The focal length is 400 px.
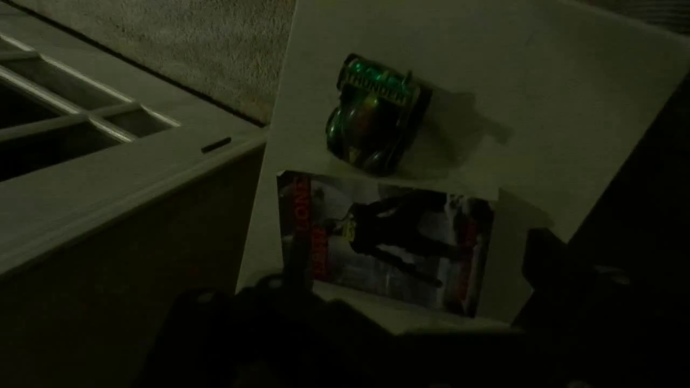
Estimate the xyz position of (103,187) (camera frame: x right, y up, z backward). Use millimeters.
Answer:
(-445, 16, -724)

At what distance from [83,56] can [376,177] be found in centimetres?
125.9

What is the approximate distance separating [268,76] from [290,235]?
89.9 cm

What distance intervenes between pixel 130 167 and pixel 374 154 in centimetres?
69.0

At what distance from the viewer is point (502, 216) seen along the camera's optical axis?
12.09 inches

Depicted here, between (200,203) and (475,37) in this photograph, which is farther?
(200,203)

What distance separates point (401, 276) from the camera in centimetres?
32.5

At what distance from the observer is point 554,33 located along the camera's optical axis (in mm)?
251

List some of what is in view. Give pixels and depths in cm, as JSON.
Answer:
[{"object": "book", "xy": [399, 243], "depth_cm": 31.4}, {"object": "white table", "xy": [528, 76], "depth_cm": 26.5}, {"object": "green toy car", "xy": [374, 118], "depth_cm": 26.5}, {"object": "paned door", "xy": [162, 151], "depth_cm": 89.1}]

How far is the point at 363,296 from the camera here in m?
0.382

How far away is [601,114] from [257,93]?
1045 millimetres

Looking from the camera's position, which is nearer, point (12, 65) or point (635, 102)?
point (635, 102)

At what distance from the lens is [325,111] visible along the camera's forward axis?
32.6 cm

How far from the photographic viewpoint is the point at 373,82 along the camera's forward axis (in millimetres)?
262

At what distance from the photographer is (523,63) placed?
263 millimetres

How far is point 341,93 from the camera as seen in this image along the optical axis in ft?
0.898

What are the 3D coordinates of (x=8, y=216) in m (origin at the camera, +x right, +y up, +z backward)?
(-0.508, -0.031, -0.595)

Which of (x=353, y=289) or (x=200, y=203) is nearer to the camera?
(x=353, y=289)
